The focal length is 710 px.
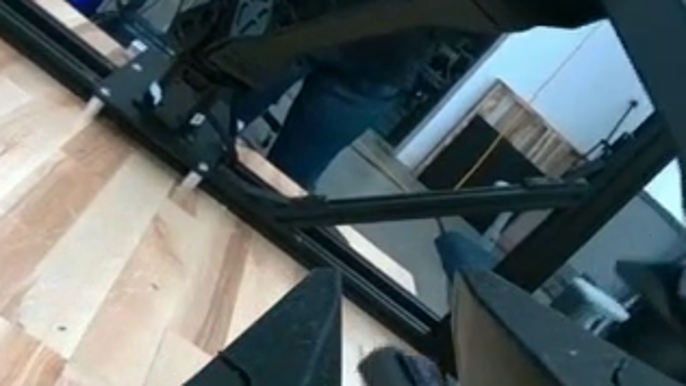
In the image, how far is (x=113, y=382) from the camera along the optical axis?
38.9cm

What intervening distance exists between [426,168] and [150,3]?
2.608 meters

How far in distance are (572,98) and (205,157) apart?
14.574 feet

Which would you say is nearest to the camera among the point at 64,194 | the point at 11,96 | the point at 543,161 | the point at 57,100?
the point at 64,194

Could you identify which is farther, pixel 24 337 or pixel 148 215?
pixel 148 215

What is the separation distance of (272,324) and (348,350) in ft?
1.796

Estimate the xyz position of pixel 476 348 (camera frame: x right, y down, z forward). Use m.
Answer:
(0.018, 0.020, 0.093)

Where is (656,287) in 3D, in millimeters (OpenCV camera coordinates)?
(131, 40, 294)

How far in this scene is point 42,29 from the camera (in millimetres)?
649

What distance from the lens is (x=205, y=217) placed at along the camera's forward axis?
0.621m

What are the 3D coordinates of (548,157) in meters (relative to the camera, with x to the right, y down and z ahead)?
(1.407, -0.246, 4.824)

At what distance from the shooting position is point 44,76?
24.00 inches

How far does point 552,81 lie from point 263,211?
4.381 m

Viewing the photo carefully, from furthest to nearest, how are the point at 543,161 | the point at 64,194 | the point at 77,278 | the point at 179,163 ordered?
the point at 543,161
the point at 179,163
the point at 64,194
the point at 77,278

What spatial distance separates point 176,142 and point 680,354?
47.3cm

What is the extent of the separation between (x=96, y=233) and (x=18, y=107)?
133 mm

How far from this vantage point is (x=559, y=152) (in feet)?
15.772

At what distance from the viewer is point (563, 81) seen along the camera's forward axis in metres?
4.704

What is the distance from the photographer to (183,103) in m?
0.632

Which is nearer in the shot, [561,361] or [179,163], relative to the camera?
[561,361]

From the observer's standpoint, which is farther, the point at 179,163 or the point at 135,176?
the point at 179,163

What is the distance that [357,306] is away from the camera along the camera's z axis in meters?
0.700

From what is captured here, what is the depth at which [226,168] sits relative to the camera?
67.2cm
